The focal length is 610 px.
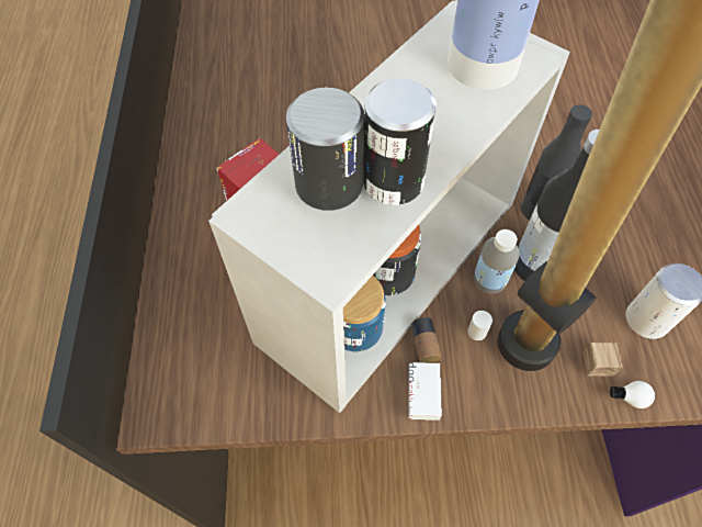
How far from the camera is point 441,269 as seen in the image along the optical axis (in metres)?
0.969

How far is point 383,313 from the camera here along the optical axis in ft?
2.751

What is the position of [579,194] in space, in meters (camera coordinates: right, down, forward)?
(0.207, -0.062, 0.547)

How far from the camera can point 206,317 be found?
943mm

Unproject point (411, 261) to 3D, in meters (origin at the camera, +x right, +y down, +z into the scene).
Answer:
(0.088, -0.002, 0.874)

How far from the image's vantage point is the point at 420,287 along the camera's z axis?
3.125ft

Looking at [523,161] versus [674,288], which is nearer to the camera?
[674,288]

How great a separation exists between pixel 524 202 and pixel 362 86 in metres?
0.414

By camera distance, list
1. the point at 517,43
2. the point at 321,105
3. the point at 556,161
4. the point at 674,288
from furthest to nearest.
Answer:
the point at 556,161
the point at 674,288
the point at 517,43
the point at 321,105

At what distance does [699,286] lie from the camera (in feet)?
2.722

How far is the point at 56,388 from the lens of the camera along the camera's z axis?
0.744m

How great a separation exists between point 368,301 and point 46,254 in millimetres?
1687

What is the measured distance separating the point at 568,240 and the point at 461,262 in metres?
0.367

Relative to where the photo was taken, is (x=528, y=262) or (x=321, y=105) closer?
(x=321, y=105)

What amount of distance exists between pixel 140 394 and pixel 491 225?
2.006 feet

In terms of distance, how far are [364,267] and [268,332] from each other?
0.251m

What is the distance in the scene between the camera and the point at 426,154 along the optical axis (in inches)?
23.44

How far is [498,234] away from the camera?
2.876 feet

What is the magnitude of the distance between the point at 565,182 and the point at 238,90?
2.248ft

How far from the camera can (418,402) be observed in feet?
2.784

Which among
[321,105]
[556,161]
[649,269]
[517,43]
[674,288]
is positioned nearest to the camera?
[321,105]

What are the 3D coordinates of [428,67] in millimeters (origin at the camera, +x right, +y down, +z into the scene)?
(97, -244, 756)

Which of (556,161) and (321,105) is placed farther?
(556,161)
